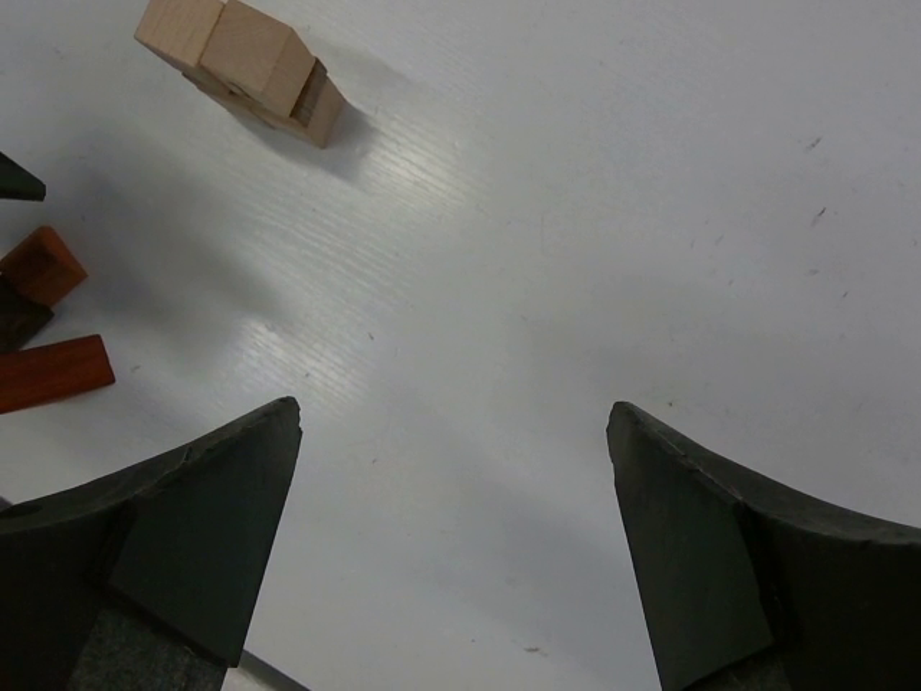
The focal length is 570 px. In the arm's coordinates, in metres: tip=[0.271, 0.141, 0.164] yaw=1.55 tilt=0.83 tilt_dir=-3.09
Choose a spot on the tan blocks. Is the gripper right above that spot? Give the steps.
Tan blocks: at (246, 65)
Where the gripper would land: (487, 363)
Offset right in the picture ~ -0.094 m
Offset up in the picture ~ 0.128 m
Picture right, in the arm's axes = (cos(yaw), sin(yaw)) = (cos(1.55), sin(1.55)) = (0.021, 1.000)
Picture up, in the arm's axes = (-sin(yaw), cos(yaw)) = (-1.000, 0.021)
Move = offset right * picture right + offset up * picture up = -0.094 * (0.021, 1.000) + 0.128 * (-1.000, 0.021) = (-0.130, -0.091) m
Target = tip + move = (0.271, 0.141) + (-0.130, -0.091) = (0.141, 0.050) m
Length of the move = sqrt((-0.130)**2 + (-0.091)**2) = 0.159 m
Lined up (within 0.02 m)? 0.159 >= 0.02, so no
